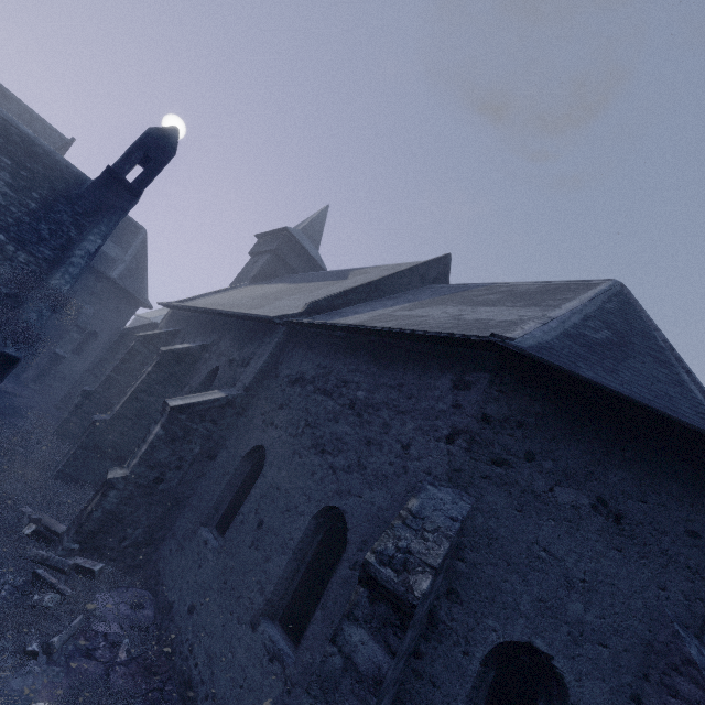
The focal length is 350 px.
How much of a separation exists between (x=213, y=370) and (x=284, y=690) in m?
8.47

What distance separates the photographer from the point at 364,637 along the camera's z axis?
3.51m

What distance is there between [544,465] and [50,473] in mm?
12634

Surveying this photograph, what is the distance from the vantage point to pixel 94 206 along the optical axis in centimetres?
1288

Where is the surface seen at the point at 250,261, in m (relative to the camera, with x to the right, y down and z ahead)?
(-7.06, -6.30, 24.44)

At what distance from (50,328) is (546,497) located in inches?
996

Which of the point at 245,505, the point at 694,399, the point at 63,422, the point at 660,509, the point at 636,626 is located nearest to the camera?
the point at 636,626

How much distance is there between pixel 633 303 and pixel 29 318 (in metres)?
14.2

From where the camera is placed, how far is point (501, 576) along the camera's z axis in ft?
14.6

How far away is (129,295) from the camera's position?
23.4 meters

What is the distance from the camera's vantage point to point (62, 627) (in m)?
5.80

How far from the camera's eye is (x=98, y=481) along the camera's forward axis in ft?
36.2

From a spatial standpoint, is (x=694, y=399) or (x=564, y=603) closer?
(x=564, y=603)

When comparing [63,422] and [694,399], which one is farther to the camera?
[63,422]

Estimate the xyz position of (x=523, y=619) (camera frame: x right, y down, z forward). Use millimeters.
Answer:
(2082, 3247, 4285)

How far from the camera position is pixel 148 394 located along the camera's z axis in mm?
11625

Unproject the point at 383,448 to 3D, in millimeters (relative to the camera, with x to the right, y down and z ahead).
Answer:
(516, 1584, 5793)

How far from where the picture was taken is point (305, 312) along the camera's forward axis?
32.9ft

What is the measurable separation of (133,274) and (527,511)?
2641 cm

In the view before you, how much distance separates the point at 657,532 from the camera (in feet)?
14.8

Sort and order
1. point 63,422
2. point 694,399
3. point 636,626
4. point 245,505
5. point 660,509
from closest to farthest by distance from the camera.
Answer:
point 636,626
point 660,509
point 694,399
point 245,505
point 63,422

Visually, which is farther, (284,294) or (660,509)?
(284,294)

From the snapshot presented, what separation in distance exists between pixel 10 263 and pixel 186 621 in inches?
386
